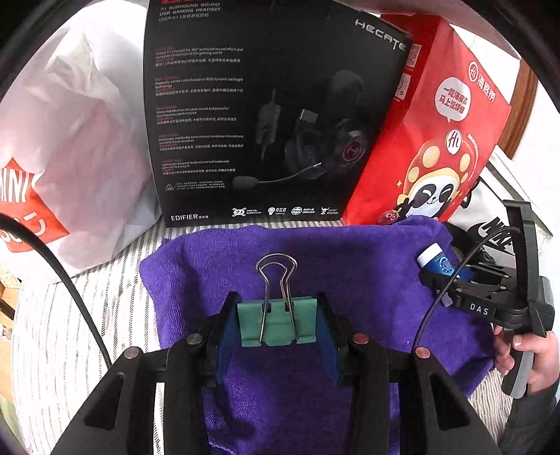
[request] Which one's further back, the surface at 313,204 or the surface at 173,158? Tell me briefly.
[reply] the surface at 313,204
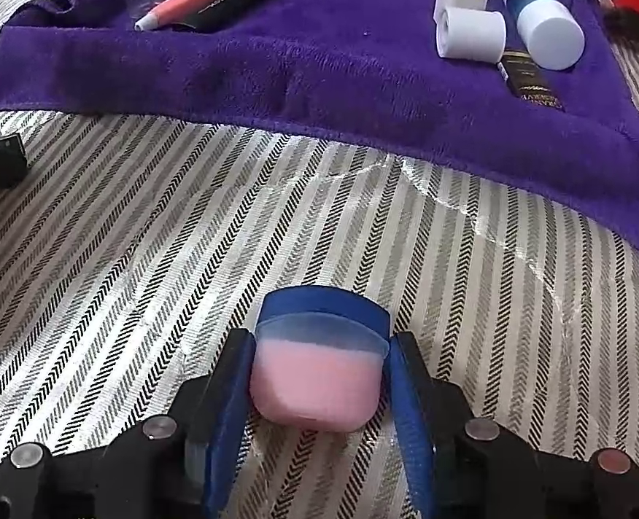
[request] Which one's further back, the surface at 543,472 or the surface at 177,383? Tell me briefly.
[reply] the surface at 177,383
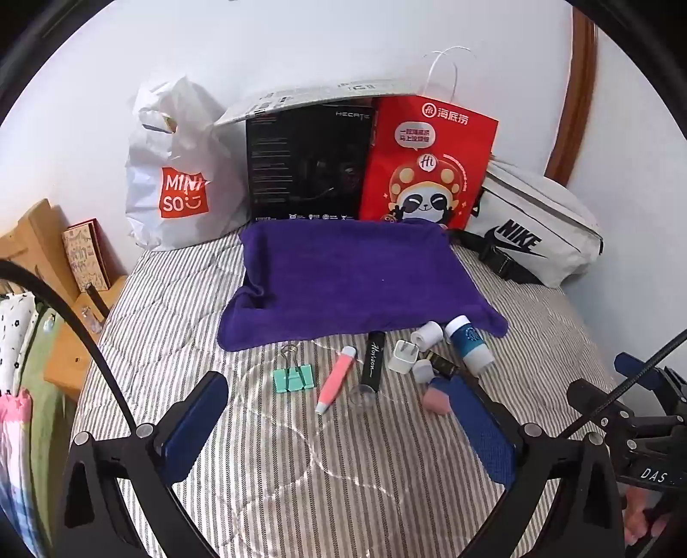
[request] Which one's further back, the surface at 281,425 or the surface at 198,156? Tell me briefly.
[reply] the surface at 198,156
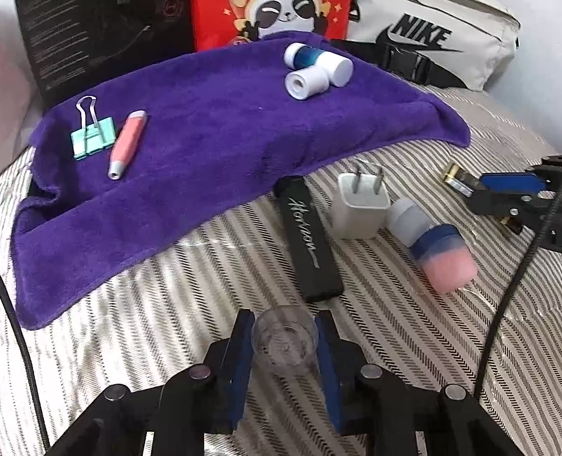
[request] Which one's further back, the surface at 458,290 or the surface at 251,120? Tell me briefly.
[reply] the surface at 251,120
